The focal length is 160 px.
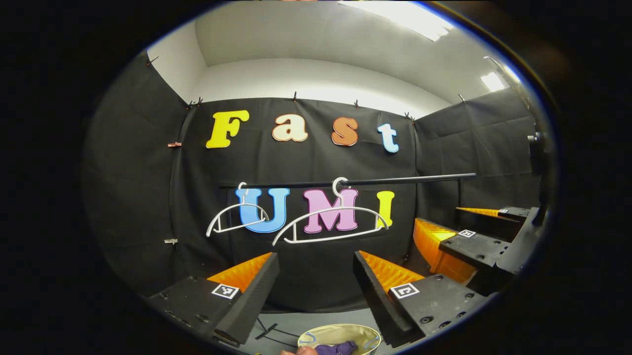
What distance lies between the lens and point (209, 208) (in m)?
0.826

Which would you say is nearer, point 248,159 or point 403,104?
point 248,159

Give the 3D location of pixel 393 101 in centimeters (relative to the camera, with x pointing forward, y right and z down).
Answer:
(166.4, 102.5, -118.8)

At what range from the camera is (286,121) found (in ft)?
3.306

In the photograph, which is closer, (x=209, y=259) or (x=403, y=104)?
(x=209, y=259)

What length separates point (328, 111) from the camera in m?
1.084

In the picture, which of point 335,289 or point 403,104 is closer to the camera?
point 335,289

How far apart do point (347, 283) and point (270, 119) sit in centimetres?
143.3

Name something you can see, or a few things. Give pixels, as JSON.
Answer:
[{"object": "purple garment", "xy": [338, 348]}, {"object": "black rail", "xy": [405, 179]}, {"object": "laundry hamper", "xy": [316, 334]}]

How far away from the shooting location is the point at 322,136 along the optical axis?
3.403 ft

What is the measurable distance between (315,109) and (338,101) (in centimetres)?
26.0

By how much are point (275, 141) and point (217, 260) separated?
1.001 meters

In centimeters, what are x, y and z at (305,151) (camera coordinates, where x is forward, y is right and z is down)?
(100.0, -6.4, -21.0)

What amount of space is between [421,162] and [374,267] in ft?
4.141

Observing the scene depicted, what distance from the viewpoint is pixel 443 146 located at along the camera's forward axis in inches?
34.65

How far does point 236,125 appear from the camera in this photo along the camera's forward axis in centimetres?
92.4

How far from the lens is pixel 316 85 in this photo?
1.491 metres

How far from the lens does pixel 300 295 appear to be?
836mm
